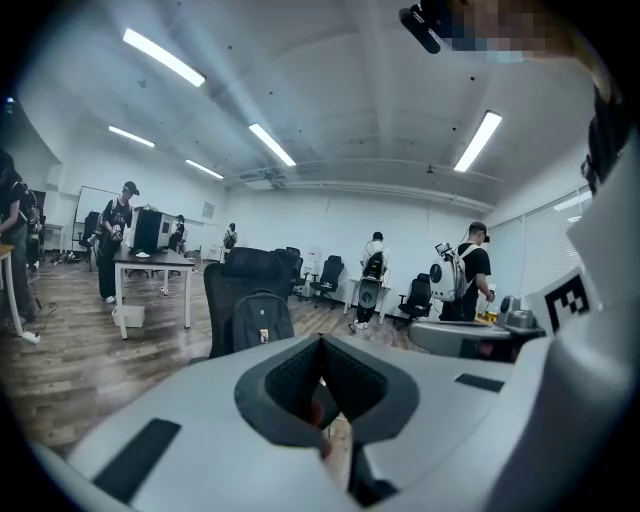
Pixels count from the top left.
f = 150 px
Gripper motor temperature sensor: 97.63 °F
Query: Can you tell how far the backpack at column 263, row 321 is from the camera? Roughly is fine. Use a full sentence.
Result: The z-distance from the camera to the backpack at column 263, row 321 is 75 cm.
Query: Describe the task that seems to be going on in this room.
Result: Several people wearing backpack-like gear seem to be working at separate tables, perhaps recording handling tasks with grippers.
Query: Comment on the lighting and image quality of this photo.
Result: Bright ceiling strip lights illuminate the room, and the wide-angle image is distorted, slightly hazy and dark at the corners.
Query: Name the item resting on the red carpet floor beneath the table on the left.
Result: A whitish bin; the floor is wood-look, not red carpet.
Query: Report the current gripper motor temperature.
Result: The gripper motor temperature reads 97.63 °F.
